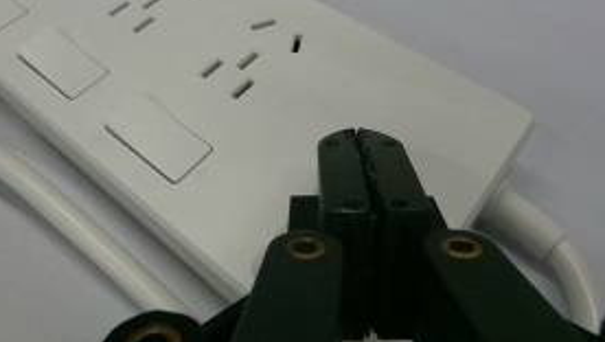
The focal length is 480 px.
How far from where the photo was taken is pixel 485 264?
0.067 metres

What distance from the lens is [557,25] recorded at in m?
0.177

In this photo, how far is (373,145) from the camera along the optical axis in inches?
3.66

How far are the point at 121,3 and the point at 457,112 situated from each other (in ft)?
0.368

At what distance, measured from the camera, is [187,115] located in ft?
0.424

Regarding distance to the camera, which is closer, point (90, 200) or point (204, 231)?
point (204, 231)

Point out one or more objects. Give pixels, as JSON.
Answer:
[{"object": "white cable", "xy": [38, 191]}]

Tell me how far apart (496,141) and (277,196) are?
5.8 cm

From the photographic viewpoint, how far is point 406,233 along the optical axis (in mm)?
75

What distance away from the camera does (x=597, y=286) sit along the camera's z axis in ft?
0.413

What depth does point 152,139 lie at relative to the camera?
126mm

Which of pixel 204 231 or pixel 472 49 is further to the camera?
pixel 472 49

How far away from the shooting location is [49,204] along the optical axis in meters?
0.123

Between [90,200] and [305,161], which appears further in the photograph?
[90,200]

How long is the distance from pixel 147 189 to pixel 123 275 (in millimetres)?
21

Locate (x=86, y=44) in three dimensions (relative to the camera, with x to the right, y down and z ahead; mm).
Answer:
(-66, -39, 145)

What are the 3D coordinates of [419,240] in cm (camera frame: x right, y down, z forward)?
(1.8, 1.1, 7.5)

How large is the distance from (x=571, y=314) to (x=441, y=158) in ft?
0.171
